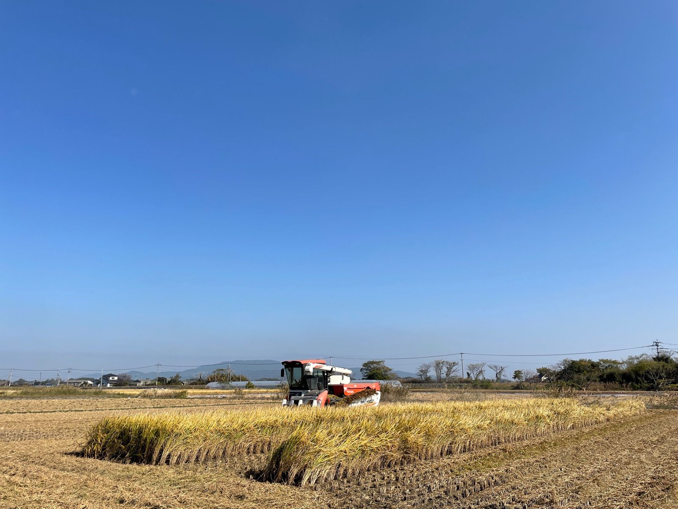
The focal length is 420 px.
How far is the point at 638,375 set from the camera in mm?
58188

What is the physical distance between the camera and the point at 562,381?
31484 millimetres

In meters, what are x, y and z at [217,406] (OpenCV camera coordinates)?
(-8.69, 10.88, 30.05)

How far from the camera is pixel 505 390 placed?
58719mm

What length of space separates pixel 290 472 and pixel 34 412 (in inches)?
915

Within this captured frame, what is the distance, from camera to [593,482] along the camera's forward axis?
8.16m

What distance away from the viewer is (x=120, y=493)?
7086mm

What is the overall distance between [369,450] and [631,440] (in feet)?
31.0

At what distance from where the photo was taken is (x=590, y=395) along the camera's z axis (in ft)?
114

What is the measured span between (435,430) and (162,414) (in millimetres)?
7600

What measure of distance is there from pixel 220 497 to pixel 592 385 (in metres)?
62.6

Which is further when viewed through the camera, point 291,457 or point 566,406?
point 566,406

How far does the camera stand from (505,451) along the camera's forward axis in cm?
1166

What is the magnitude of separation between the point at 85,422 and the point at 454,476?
16.8 m

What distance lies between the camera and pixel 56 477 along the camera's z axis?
25.8 ft

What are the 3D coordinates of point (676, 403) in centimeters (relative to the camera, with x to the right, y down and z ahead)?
(2446, 1078, 3045)

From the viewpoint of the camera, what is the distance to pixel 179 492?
750 cm

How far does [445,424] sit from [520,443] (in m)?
3.25

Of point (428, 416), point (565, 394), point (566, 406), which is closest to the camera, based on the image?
point (428, 416)

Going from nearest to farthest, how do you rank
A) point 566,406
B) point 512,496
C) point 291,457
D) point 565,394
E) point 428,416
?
point 512,496 → point 291,457 → point 428,416 → point 566,406 → point 565,394

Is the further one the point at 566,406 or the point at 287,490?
the point at 566,406

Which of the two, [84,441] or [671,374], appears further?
[671,374]

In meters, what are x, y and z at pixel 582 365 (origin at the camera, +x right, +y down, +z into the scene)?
(38.14, 17.36, 65.75)
